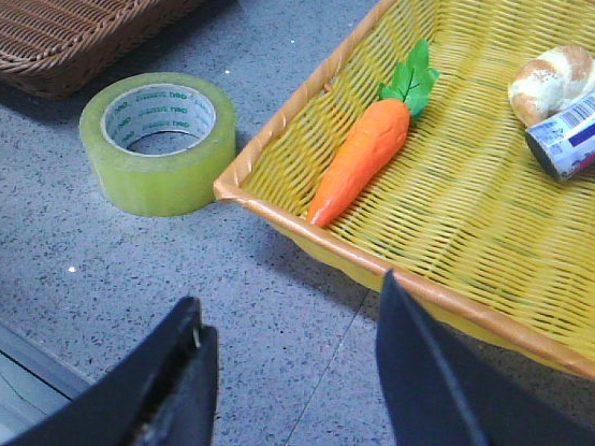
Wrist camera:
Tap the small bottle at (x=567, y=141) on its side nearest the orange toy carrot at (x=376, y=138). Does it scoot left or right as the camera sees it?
Right
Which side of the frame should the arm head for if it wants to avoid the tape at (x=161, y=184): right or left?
Right
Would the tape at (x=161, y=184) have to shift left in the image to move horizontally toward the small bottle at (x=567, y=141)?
No
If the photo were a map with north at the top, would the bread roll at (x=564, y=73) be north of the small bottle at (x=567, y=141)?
Yes
